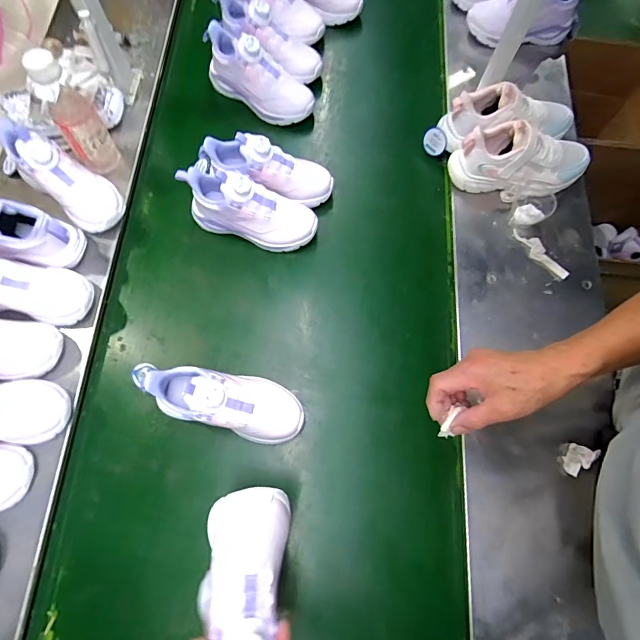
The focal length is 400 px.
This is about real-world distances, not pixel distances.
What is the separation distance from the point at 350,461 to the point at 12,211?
0.62 meters

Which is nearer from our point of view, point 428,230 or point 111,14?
point 428,230

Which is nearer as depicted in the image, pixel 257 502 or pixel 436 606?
pixel 257 502

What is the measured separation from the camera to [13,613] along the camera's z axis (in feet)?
1.72

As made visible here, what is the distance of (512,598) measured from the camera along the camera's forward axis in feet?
1.74

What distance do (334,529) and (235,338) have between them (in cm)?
32.5

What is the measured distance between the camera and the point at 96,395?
2.058ft

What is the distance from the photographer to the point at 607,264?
96.6cm

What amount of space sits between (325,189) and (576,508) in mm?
623

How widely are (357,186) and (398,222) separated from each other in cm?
10.8

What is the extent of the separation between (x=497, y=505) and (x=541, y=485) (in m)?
0.07

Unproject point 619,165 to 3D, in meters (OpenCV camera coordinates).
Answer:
(0.820, -0.425, 1.109)

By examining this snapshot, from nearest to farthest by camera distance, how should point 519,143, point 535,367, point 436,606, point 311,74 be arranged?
point 535,367 → point 436,606 → point 519,143 → point 311,74

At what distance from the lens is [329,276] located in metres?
0.69

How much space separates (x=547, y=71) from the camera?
0.81 m

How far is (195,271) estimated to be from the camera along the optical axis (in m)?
0.71

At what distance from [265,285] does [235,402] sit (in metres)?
0.23

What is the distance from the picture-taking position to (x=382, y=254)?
714mm

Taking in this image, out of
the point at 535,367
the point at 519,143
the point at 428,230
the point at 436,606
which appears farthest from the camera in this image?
the point at 428,230

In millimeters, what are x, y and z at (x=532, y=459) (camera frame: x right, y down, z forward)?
(308, 202, 587)

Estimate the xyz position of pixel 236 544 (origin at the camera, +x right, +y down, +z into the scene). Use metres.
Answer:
(-0.085, 0.228, 0.409)

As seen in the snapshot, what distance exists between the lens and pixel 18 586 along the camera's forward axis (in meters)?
0.54

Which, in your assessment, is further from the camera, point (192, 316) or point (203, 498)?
point (192, 316)
